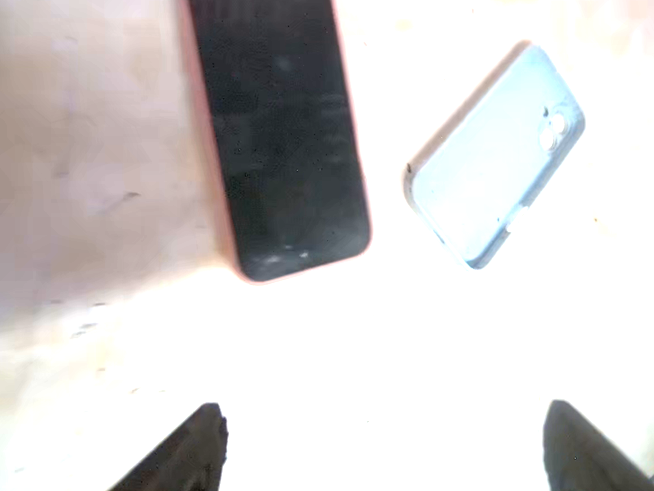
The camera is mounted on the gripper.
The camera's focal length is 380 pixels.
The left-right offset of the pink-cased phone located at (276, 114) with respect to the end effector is 50 mm to the left.
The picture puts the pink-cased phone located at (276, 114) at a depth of 187 mm.
